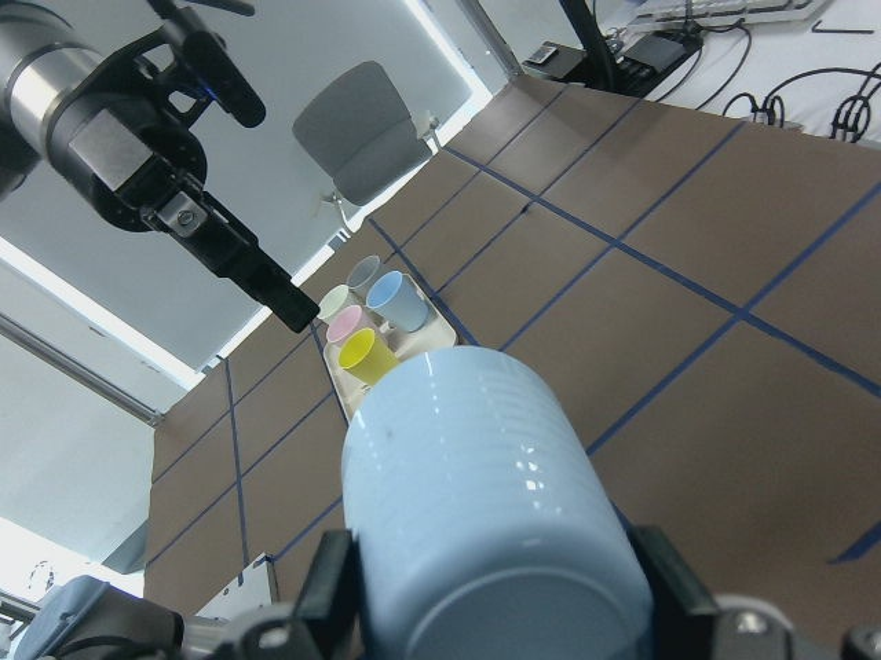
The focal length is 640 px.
Estimate the pale blue IKEA cup at [393, 296]'s real width, not how big it looks in the image.

I'd estimate 6.4 cm.

please estimate depth for the pale blue IKEA cup at [393, 296]

100.5 cm from the camera.

Could you tell me how long the pale blue IKEA cup at [393, 296] is in the real world?

Somewhere around 10.9 cm.

